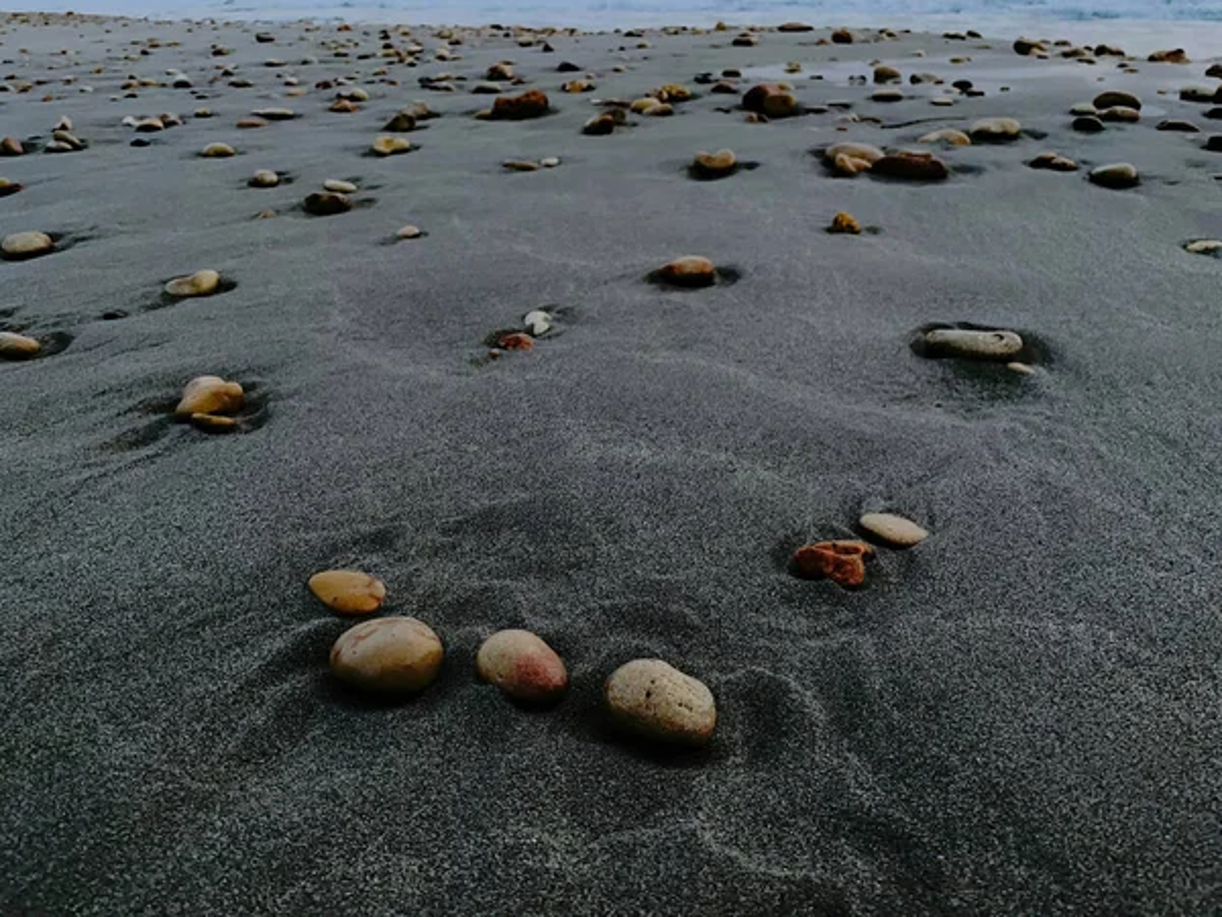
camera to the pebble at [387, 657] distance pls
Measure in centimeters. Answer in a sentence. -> Relative to the camera, the pebble at [387, 657] sits at a depth of 64.1 cm.
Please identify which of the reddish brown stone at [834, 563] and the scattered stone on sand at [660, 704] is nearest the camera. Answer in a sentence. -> From the camera's viewpoint, the closer of the reddish brown stone at [834, 563] and the scattered stone on sand at [660, 704] is the scattered stone on sand.
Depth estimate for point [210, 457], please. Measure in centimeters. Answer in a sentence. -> Point [210, 457] lies at roughly 87.2 cm from the camera.
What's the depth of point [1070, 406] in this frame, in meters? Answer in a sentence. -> Point [1070, 406] lies at roughly 0.921 m from the camera.
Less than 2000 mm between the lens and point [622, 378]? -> yes
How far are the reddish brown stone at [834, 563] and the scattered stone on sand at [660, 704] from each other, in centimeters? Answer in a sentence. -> The distance from the reddish brown stone at [834, 563] to the scattered stone on sand at [660, 704] is 17.1 cm.
